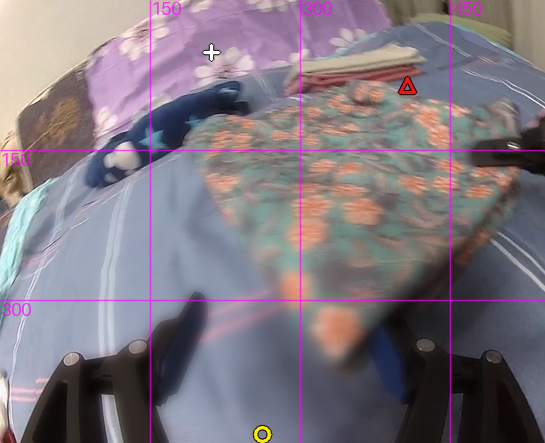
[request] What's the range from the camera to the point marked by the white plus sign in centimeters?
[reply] Approximately 85.2 cm.
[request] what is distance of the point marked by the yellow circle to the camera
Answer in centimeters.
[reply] 10.8 cm from the camera.
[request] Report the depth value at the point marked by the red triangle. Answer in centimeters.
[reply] Approximately 33.9 cm.
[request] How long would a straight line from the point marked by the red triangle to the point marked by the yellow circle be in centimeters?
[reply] Roughly 47.8 cm in a straight line.
